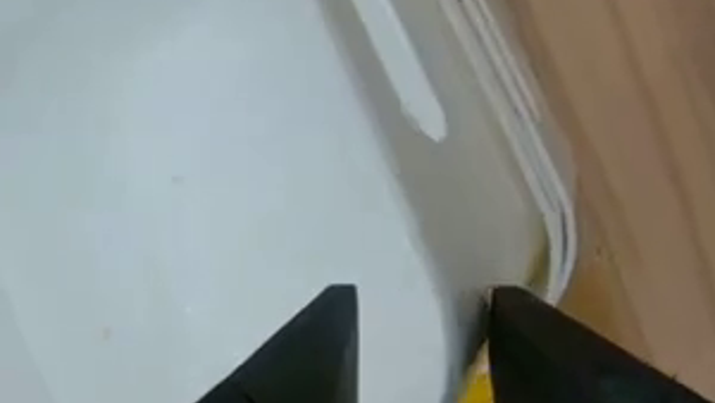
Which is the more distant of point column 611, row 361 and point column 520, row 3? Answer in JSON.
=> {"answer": "point column 520, row 3"}
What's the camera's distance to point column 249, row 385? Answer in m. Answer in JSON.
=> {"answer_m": 0.074}
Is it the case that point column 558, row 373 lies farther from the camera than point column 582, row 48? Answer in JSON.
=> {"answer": false}
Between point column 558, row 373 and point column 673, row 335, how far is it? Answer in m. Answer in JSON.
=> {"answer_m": 0.317}
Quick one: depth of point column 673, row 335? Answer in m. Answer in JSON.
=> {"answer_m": 0.365}
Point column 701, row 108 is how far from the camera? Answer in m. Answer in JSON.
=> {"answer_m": 0.347}
